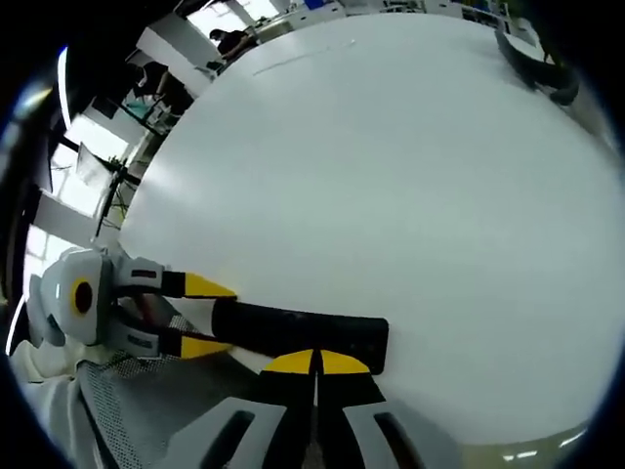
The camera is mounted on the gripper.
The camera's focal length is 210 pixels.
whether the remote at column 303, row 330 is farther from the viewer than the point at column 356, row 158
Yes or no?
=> No.
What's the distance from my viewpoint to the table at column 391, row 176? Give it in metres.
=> 0.152 m.
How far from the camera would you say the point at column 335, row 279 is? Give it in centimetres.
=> 14.8 cm.
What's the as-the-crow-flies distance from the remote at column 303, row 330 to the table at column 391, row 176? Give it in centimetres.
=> 13.6 cm.
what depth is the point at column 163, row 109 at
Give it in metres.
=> 1.339 m.
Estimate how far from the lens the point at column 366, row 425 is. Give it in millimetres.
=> 47 mm.
